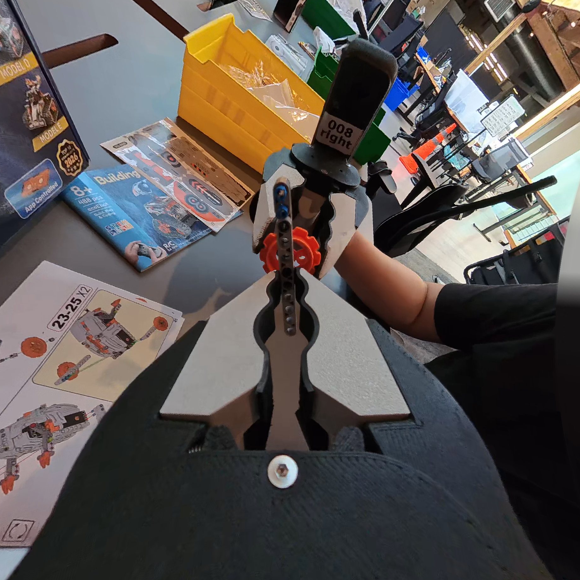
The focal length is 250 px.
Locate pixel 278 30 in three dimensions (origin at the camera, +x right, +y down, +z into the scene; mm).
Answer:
(-40, -932, 931)

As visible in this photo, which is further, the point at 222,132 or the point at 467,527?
the point at 222,132

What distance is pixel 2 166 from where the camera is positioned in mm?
185

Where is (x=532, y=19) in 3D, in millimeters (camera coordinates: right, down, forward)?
(4427, -4936, 4735)

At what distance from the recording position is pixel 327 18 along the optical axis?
3.919 feet

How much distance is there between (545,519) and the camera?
23.6 centimetres

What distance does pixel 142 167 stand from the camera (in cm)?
32.8

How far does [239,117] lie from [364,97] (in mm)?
255

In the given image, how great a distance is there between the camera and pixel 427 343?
1515 mm

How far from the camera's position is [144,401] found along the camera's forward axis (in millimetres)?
67

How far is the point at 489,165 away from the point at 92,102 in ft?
15.908

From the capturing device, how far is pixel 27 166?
0.663 ft

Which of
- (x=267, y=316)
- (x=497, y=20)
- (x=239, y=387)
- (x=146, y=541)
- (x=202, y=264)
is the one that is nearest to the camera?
(x=146, y=541)

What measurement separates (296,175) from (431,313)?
1.015 ft

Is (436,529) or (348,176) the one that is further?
(348,176)

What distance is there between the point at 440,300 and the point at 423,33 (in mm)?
7159

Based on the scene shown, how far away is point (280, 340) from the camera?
331 mm

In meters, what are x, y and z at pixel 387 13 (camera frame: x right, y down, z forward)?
(1.315, -3.752, 3.520)

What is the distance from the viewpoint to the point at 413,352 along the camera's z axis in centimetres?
144.2

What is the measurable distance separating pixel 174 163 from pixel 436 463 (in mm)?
423

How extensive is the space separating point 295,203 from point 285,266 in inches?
4.40

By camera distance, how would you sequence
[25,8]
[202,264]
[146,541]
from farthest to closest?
1. [25,8]
2. [202,264]
3. [146,541]

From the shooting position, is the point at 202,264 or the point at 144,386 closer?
the point at 144,386
